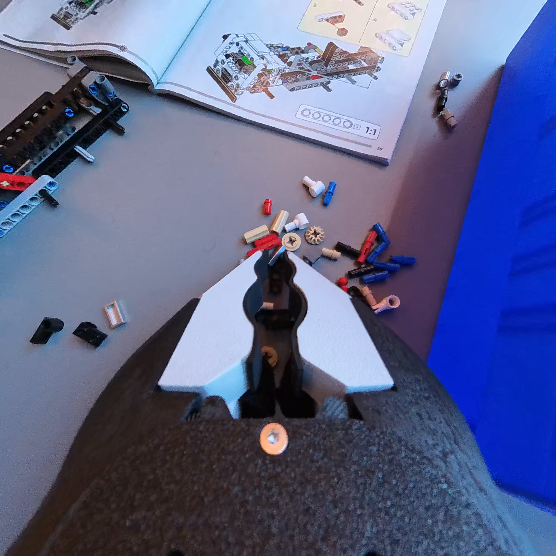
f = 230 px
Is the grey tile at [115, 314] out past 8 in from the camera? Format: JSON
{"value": false}
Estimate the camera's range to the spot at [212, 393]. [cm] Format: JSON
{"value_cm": 6.4}
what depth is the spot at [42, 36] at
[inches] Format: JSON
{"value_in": 8.1}
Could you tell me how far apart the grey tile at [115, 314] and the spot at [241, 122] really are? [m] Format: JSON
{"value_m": 0.167}
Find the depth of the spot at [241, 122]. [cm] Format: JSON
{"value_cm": 18.2}
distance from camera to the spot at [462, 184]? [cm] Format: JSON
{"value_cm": 16.2}
